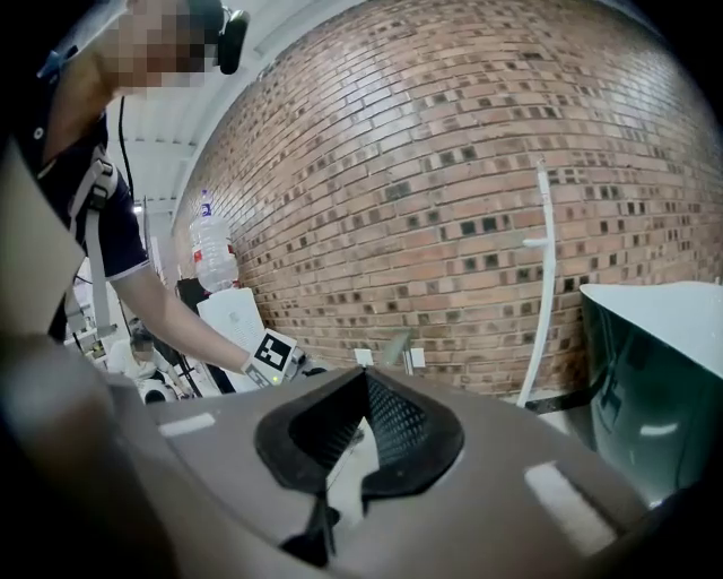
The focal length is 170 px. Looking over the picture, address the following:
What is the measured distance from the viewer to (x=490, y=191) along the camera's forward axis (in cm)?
42.8

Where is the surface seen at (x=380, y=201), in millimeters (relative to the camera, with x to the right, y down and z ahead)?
(57, -307, 591)

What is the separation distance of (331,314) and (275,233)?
548 mm

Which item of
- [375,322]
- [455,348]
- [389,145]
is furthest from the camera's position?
[375,322]

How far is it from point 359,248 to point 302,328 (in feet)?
2.006

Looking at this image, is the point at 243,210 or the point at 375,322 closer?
the point at 375,322

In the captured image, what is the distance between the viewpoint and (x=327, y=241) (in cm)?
73.2

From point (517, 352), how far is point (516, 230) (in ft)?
1.473

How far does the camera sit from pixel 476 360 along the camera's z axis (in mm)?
580

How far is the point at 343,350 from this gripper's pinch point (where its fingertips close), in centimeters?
81.4

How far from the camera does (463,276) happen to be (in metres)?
0.535

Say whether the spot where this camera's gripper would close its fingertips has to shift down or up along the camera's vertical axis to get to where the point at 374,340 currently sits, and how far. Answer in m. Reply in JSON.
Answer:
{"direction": "down", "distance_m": 0.203}

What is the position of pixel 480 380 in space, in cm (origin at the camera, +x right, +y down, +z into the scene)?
(49.0, 40.3, 58.7)

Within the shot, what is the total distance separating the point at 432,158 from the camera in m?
0.476

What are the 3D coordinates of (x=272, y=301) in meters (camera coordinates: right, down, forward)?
(-0.597, 0.104, 1.029)

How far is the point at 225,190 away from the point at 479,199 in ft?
5.342

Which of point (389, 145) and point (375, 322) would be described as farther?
point (375, 322)

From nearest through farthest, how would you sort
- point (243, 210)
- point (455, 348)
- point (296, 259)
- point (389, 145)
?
point (389, 145), point (455, 348), point (296, 259), point (243, 210)

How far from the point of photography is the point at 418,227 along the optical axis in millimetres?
561

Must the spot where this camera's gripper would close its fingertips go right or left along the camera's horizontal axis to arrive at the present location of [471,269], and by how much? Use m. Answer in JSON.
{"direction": "right", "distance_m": 0.366}

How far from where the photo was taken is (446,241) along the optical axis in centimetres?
53.3

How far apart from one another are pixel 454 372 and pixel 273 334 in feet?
2.316

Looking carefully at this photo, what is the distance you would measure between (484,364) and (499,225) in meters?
0.526

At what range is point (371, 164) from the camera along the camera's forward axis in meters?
0.564

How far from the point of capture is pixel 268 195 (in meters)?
0.819

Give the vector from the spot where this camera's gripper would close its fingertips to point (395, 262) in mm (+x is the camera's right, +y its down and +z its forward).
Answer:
(123, -137, 521)

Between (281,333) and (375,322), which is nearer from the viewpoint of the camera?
(375,322)
